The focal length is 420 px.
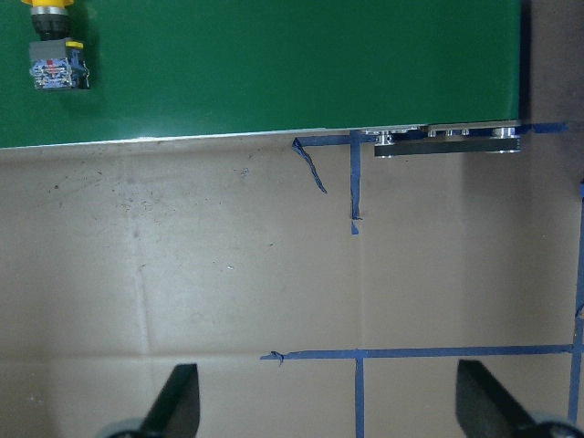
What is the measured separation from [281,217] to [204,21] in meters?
0.204

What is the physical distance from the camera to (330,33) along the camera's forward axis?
363 mm

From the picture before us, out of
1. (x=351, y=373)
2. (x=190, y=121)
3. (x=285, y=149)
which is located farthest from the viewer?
(x=351, y=373)

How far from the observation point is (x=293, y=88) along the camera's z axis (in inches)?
14.59

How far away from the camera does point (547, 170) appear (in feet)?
1.432

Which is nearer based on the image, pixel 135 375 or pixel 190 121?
pixel 190 121

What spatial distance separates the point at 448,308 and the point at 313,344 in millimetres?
155

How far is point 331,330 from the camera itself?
0.478 meters

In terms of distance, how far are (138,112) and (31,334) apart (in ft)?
1.021

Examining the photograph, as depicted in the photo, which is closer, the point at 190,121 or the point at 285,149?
the point at 190,121

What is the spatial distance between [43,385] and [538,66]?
657 mm

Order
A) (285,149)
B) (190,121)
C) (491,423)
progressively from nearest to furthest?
(491,423) → (190,121) → (285,149)

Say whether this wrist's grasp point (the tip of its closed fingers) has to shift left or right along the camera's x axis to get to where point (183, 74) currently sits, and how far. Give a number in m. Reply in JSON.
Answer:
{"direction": "left", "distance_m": 0.109}

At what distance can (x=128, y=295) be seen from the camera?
0.485m

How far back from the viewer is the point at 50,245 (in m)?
0.481

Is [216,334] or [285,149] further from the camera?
[216,334]

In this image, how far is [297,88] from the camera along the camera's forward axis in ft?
1.215

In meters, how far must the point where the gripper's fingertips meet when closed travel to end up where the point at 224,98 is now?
0.280

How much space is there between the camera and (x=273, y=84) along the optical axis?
0.371 meters

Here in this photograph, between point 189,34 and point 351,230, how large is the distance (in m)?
0.248

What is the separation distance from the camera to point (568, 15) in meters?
0.412

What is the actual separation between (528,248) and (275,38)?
33.6cm

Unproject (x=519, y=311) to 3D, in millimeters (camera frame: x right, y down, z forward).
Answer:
(246, 101, 461)

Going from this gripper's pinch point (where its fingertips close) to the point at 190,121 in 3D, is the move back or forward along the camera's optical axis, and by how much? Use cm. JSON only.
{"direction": "forward", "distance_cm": 21.9}

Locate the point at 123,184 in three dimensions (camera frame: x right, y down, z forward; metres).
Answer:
(-0.187, -0.038, 0.466)

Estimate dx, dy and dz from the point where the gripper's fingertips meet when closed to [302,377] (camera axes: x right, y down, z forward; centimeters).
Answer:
(-0.2, 12.4, 32.8)

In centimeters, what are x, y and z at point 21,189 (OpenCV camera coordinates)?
(-30.5, -3.3, 47.3)
